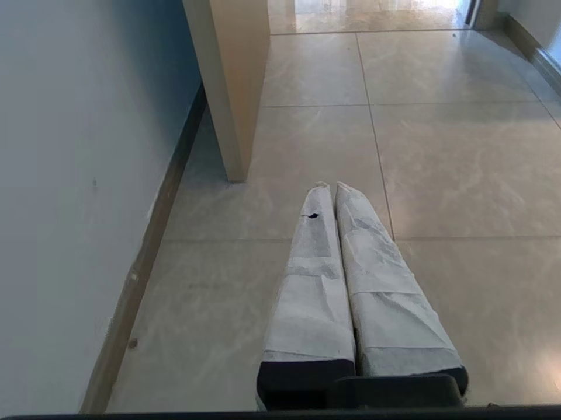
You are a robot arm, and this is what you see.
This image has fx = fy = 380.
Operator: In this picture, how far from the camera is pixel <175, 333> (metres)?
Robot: ~0.828 m
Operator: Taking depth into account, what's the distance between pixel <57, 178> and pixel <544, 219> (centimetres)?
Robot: ~109.9 cm
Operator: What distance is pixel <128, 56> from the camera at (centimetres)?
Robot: ~88.0 cm
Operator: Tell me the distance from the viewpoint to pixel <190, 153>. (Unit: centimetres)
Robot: ~125.0 cm
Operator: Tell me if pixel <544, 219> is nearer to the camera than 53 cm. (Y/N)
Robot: N
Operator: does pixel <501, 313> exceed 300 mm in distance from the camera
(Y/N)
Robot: Y
